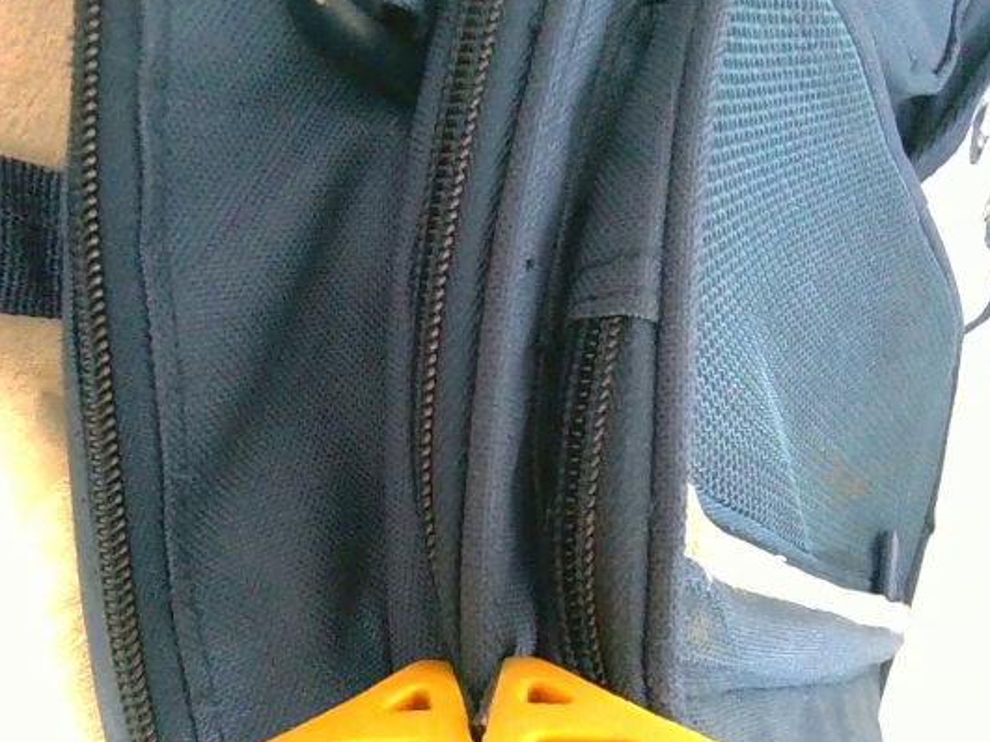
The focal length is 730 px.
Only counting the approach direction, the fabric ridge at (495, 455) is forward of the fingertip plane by 0.012 m.
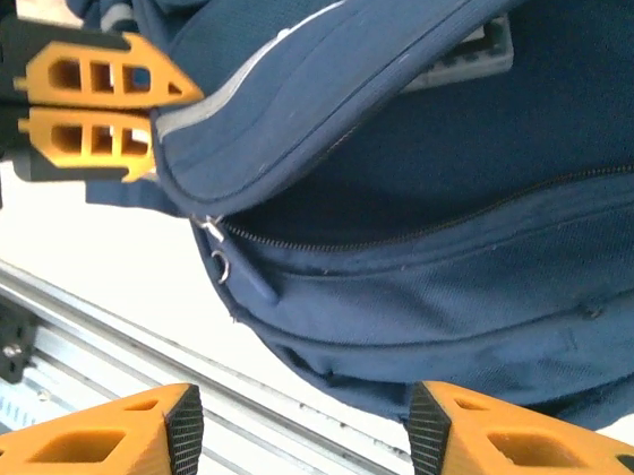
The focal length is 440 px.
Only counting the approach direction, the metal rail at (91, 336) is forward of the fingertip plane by 0.241 m.
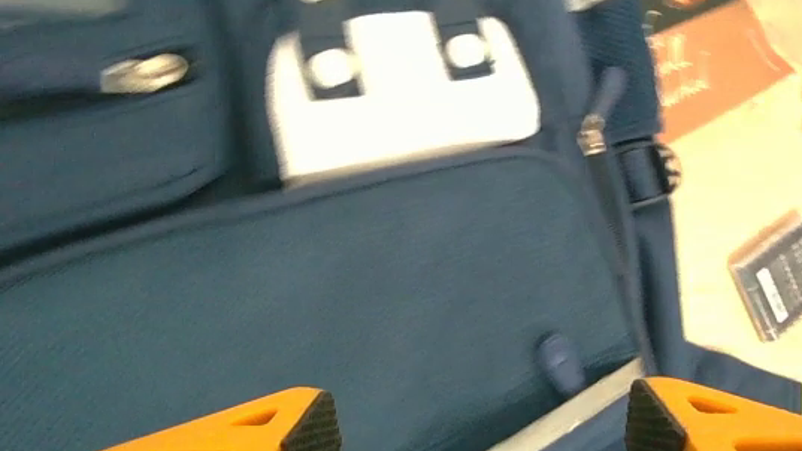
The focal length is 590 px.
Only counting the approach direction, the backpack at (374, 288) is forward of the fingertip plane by 0.100 m.
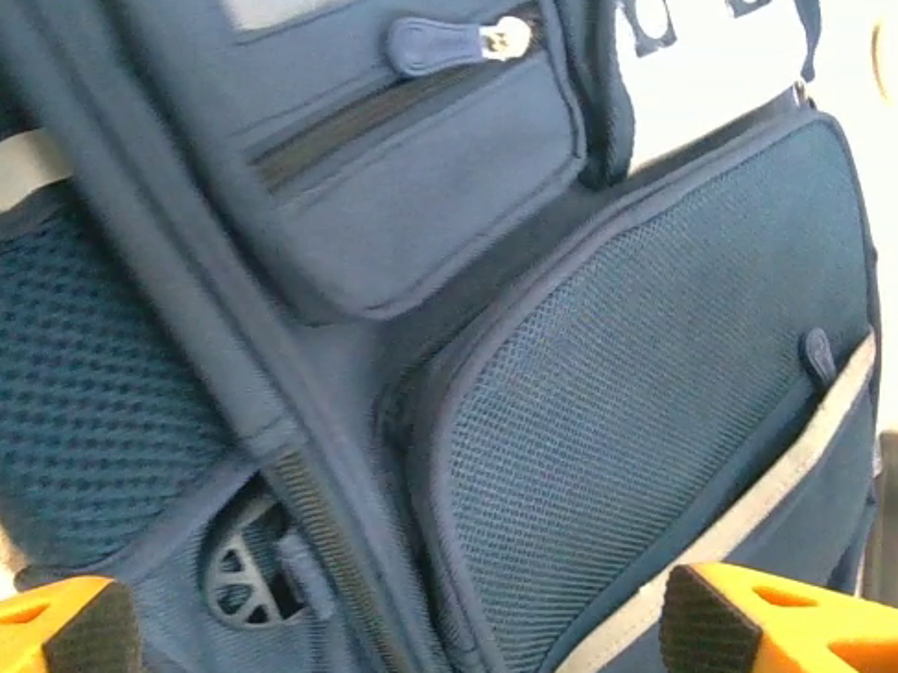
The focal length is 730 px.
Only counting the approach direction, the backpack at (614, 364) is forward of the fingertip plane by 0.116 m.
